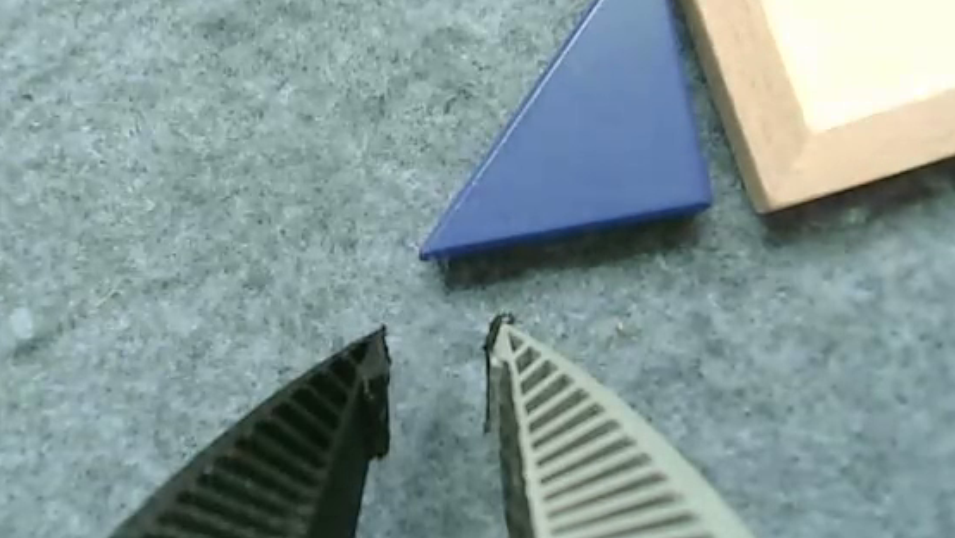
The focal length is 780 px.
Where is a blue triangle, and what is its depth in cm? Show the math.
Location: (597, 152)
Edge pixels: (531, 90), (700, 209)
Apparent size = √((700 - 531)² + (209 - 90)²) = 207 px
True size ≈ 3.3 cm
Distance from the camera = focal length · true size / apparent size = 780 · 3.3 / 207 = 12.4 cm
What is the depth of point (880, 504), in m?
0.124
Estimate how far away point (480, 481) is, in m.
0.134
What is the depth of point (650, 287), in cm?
13.2
